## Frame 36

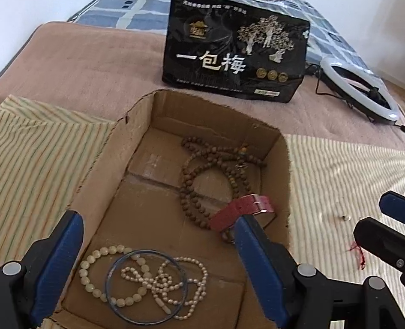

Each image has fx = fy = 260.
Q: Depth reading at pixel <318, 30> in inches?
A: Approximately 36.1 inches.
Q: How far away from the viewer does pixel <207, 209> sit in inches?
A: Approximately 10.9 inches.
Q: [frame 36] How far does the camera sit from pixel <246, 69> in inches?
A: Approximately 15.9 inches.
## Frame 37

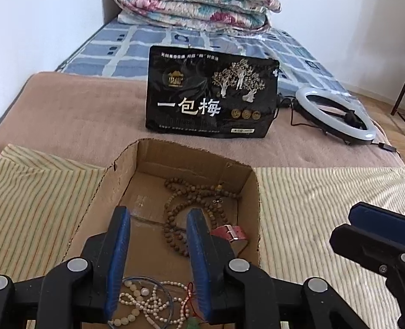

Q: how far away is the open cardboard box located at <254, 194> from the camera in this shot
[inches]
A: Approximately 12.7 inches.
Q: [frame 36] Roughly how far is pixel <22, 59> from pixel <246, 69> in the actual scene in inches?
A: Approximately 15.8 inches.
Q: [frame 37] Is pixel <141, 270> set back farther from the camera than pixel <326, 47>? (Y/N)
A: N.
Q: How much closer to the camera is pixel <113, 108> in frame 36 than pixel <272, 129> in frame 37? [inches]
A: 7.7 inches.
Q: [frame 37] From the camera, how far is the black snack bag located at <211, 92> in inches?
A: Approximately 17.7 inches.
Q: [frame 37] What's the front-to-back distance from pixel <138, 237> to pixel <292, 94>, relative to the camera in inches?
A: Approximately 16.4 inches.
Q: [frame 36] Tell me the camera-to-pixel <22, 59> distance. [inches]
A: Approximately 14.6 inches.
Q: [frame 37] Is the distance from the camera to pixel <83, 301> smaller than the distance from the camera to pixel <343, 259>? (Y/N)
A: Y.
